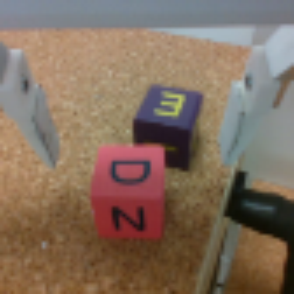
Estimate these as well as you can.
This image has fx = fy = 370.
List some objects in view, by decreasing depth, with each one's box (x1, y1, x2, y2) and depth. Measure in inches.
- thin wooden board: [0, 28, 248, 294], 11.7 in
- black cylindrical object: [228, 189, 294, 245], 10.9 in
- purple letter cube: [133, 84, 203, 172], 8.2 in
- red letter cube: [91, 147, 164, 238], 6.9 in

